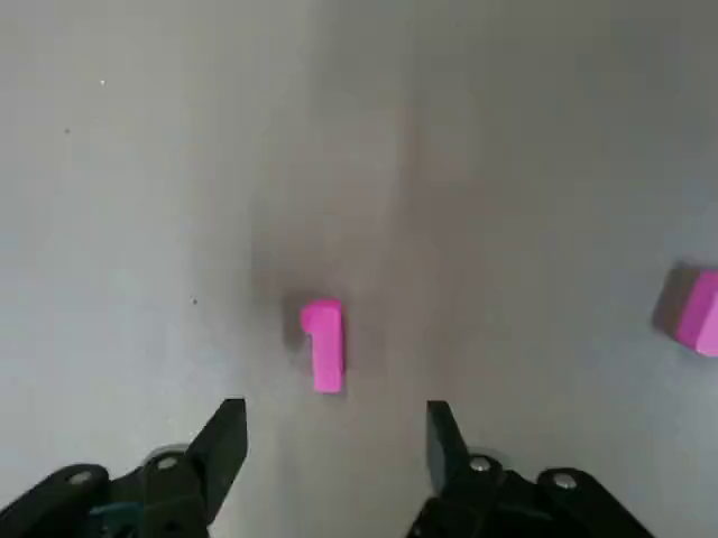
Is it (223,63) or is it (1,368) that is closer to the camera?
(223,63)

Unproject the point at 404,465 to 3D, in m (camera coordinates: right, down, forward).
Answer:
(0.020, 0.089, 0.202)

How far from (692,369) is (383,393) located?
0.447 ft

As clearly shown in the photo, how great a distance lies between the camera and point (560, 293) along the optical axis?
18.3 cm

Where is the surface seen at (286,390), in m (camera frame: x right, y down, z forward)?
(-0.033, 0.052, 0.196)

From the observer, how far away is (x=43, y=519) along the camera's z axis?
8.5 cm

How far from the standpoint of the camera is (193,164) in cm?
17.5

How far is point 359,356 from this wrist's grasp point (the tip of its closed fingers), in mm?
39

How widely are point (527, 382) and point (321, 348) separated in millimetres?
93

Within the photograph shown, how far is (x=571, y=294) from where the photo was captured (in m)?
0.183

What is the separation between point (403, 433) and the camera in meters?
0.199

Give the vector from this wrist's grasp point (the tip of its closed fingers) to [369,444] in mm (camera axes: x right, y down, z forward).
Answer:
(12, 27, 44)

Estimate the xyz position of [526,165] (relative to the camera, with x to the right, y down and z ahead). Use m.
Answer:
(0.066, -0.044, 0.172)

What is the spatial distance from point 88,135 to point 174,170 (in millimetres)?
37

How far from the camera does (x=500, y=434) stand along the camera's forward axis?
0.198 m

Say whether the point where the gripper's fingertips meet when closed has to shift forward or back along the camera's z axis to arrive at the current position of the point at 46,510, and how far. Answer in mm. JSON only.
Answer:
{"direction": "back", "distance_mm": 69}

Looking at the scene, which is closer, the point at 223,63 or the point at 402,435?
the point at 223,63

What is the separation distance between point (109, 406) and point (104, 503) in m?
0.118

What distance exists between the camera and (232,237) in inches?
7.14

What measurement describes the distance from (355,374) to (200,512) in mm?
115

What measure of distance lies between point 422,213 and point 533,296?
5.9cm

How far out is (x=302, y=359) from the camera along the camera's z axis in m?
0.192

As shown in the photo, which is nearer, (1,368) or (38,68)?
(38,68)

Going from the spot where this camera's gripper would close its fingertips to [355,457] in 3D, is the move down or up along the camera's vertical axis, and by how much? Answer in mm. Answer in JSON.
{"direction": "down", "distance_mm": 34}

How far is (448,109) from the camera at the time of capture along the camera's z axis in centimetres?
16.9
